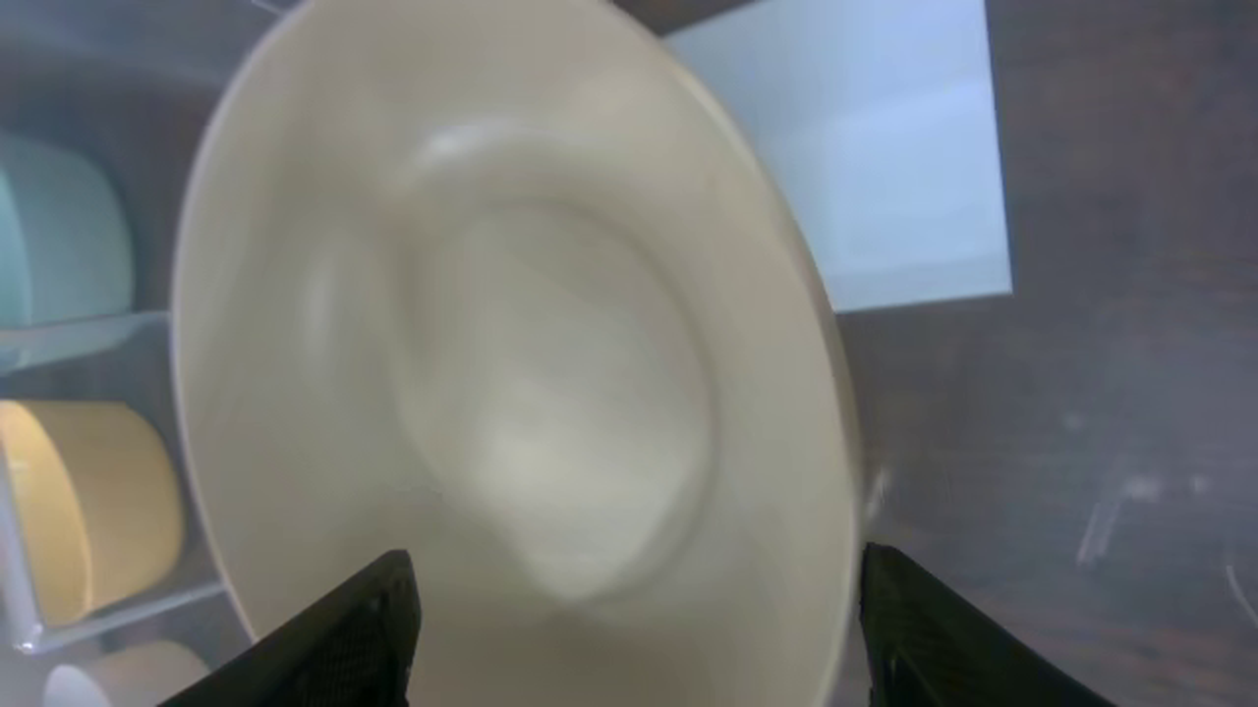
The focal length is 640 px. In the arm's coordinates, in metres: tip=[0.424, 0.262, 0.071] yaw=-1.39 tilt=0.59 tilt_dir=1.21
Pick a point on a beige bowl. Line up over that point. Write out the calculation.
Beige bowl: at (85, 452)
Spot straight below the gripper: (760, 467)
Gap right in the image ~ -0.308 m
Gap up in the image ~ -0.038 m (measured parallel to the ground, though from here the point appears above the landing spot)
Image right, in the arm's axes = (cos(yaw), sin(yaw)) = (cos(-1.39), sin(-1.39)) = (0.180, -0.984)
Image up, in the arm's axes = (-sin(yaw), cos(yaw)) = (0.984, 0.180)
Move = gap right * image right + gap up * image up = -0.308 * (0.180, -0.984) + (-0.038) * (0.984, 0.180) = (-0.093, 0.296) m
New position = tip + move = (0.424, 0.262) + (-0.093, 0.296) = (0.331, 0.558) m
Distance to move = sqrt((-0.093)**2 + 0.296**2) = 0.310 m
Already lined up (within 0.02 m)? 0.310 >= 0.02, so no
